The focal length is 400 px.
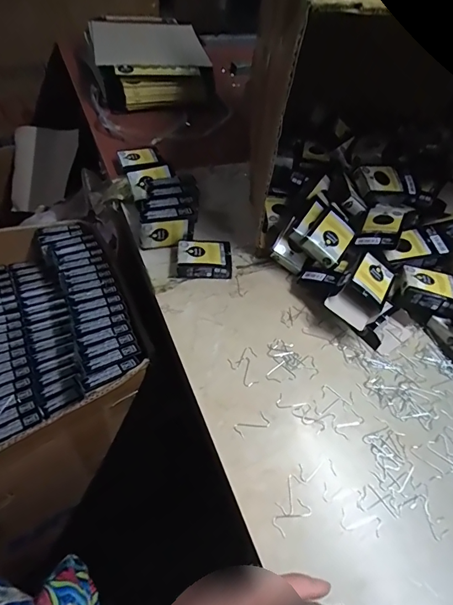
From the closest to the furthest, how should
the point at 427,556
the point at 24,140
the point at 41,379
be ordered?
the point at 427,556 < the point at 41,379 < the point at 24,140

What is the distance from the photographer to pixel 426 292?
0.483 m

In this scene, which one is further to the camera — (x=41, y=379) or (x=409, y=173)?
(x=409, y=173)

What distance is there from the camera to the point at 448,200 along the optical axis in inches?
23.61

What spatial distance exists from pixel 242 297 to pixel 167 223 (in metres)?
0.141

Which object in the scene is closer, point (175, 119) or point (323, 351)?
point (323, 351)

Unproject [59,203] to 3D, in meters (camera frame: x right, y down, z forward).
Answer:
(-0.415, -0.246, 1.002)

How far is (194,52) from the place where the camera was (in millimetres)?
902

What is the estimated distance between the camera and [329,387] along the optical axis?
44.4 centimetres

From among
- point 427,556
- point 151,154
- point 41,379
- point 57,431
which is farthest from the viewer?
point 151,154

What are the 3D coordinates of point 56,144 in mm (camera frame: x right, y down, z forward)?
(-465, -433, 1099)

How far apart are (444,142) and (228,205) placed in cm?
38.0

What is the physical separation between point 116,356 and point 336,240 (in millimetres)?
315

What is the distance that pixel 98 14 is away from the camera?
97.8 centimetres

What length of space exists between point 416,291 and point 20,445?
0.479m

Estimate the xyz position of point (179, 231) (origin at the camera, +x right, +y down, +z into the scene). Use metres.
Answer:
(-0.064, -0.096, 0.547)

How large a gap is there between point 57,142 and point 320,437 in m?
1.053

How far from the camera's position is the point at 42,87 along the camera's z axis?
1.195m

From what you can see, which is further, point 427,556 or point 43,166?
point 43,166

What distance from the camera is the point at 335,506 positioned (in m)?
0.362

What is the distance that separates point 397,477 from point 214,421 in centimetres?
18.3

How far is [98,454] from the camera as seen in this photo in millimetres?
545

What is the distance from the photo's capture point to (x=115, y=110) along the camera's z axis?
0.865 metres
